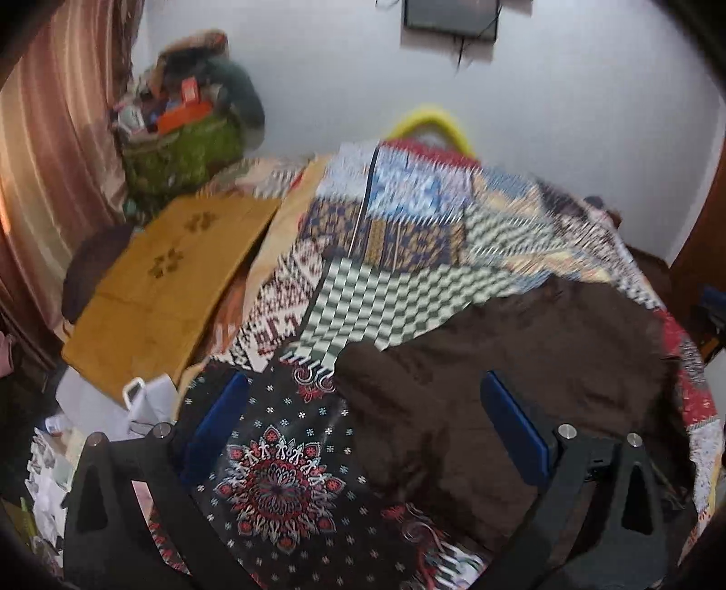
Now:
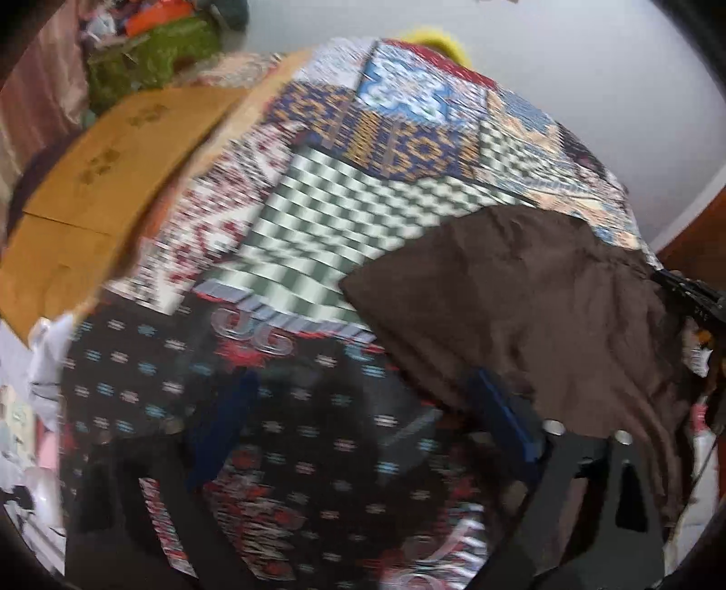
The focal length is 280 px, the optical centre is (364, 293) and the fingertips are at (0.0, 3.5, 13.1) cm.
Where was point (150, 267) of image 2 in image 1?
[241, 345]
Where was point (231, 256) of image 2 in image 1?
[295, 338]
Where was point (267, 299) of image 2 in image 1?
[322, 362]
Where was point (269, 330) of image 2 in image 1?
[324, 378]
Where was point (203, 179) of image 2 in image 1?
[268, 286]
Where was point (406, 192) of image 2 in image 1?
[408, 282]
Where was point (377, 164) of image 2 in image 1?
[385, 262]
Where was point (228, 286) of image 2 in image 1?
[296, 355]
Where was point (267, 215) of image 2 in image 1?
[313, 309]
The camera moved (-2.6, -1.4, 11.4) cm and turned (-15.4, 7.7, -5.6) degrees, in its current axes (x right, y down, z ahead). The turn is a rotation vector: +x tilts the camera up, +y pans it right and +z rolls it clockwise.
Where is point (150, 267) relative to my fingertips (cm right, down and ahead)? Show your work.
In image 1: (241, 345)
Lens distortion: too large to triangulate
Estimated depth ≈ 15.9 cm
Right of the camera ≈ -15.6 cm
Down from the camera ≈ -1.8 cm
Offset = (right, down, depth) − fingertips = (-15.6, -1.8, 15.9) − (0.0, 3.5, 13.1) = (-15.6, -5.3, 2.8) cm
Between the fingers? no
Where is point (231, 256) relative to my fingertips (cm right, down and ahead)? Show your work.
In image 1: (295, 338)
Lens distortion: too large to triangulate
Estimated depth ≈ 18.8 cm
Right of the camera ≈ -9.8 cm
Down from the camera ≈ -2.7 cm
Offset = (right, down, depth) − fingertips = (-9.8, -2.7, 18.8) − (0.0, 3.5, 13.1) = (-9.8, -6.2, 5.7) cm
Between the fingers? no
